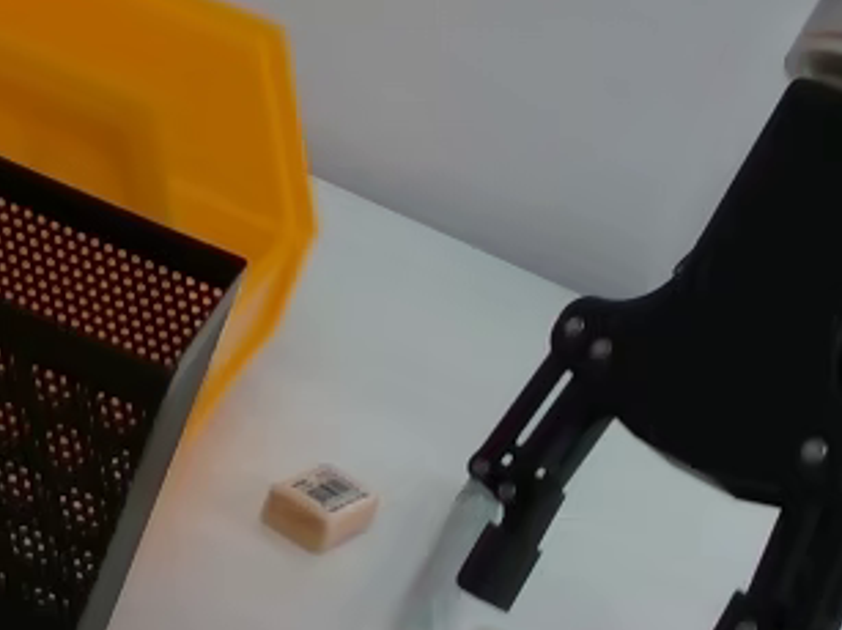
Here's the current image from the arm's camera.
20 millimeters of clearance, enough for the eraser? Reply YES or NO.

NO

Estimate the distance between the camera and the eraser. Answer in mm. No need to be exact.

The depth is 489 millimeters.

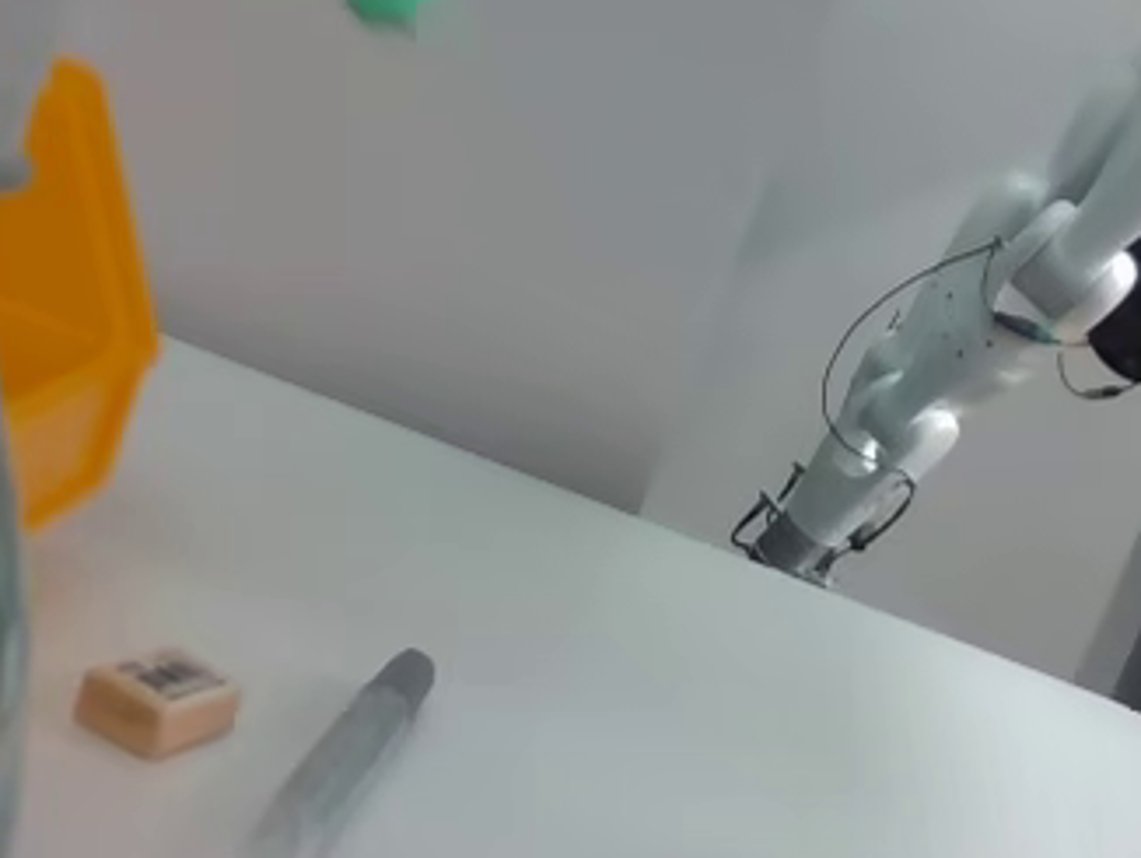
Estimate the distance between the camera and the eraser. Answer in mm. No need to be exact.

The depth is 449 millimeters.

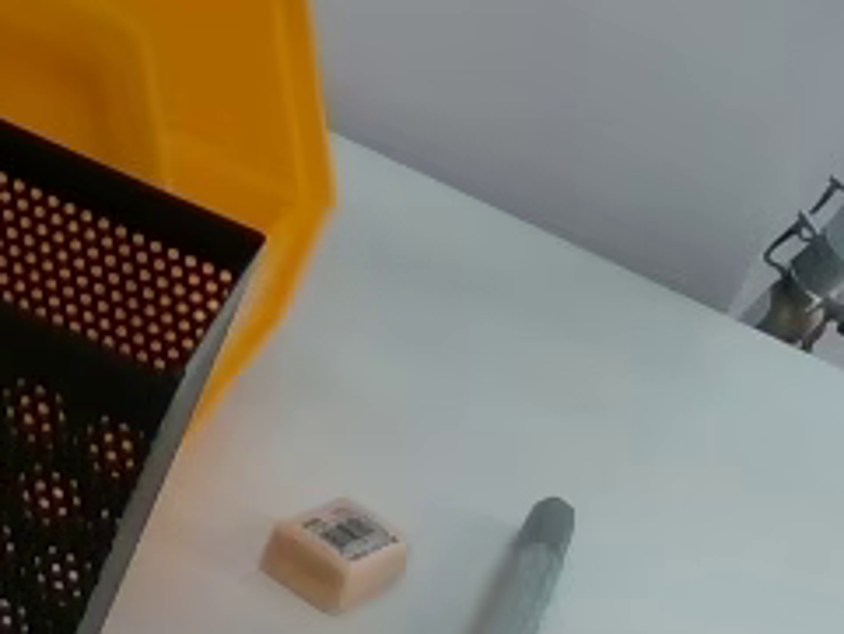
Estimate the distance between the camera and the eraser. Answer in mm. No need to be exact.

The depth is 487 millimeters.

